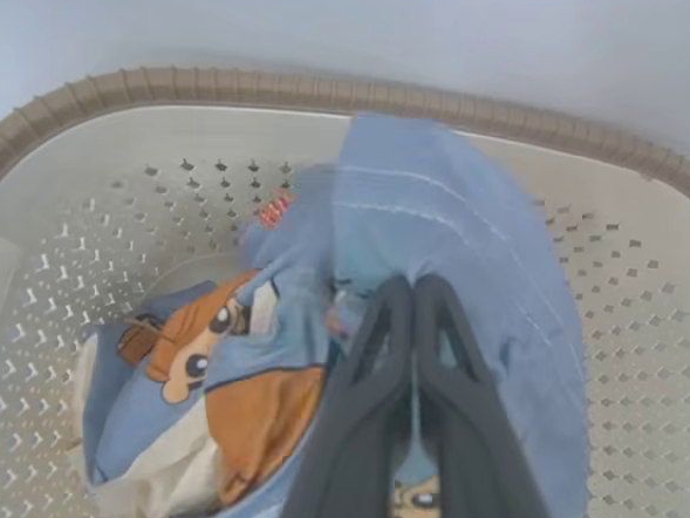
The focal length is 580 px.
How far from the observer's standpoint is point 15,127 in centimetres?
18.4

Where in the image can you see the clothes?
(456, 239)

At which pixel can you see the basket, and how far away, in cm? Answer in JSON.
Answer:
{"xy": [337, 88], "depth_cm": 19.5}

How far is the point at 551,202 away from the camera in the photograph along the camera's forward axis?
0.248 m

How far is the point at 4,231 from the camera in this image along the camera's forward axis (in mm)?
199

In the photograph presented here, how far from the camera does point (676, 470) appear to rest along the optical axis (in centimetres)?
23.9

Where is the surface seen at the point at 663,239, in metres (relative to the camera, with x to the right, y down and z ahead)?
(0.134, -0.007, 0.225)

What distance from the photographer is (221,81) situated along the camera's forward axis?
0.192 metres

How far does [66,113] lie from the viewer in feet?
0.616

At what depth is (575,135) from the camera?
7.77 inches

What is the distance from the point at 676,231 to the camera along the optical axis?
21.8 centimetres
